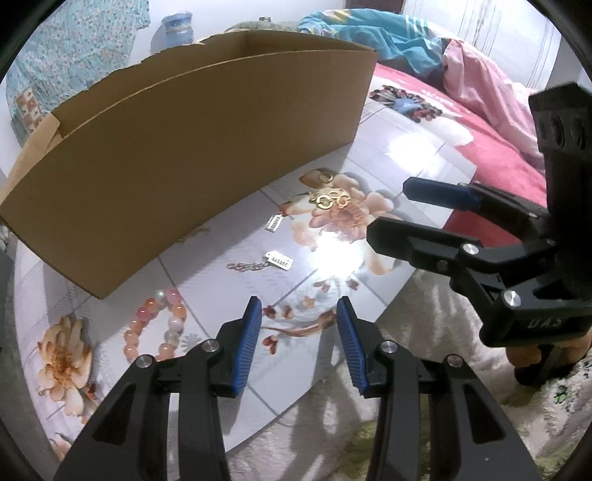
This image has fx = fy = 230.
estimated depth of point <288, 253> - 16 cm
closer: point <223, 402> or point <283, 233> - Point <223, 402>
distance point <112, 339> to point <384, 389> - 17 cm
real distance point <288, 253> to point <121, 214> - 11 cm
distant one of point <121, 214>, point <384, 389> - Point <121, 214>
